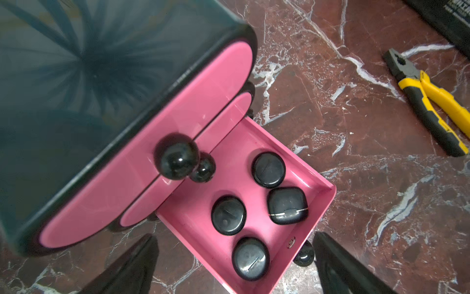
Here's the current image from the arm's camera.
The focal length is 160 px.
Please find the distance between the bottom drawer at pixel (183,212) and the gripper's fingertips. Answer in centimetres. About 16.5cm from the bottom drawer at pixel (183,212).
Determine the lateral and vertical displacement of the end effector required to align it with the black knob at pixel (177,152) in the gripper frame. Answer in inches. To center the black knob at pixel (177,152) on the tool axis, the gripper moves 1.4in left and 1.5in up.
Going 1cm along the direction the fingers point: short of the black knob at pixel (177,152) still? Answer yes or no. Yes
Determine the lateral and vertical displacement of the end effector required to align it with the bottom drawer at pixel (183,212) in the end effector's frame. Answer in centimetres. Aligning the claw with the bottom drawer at pixel (183,212) in the gripper frame takes 7.4cm left and 10.0cm down.
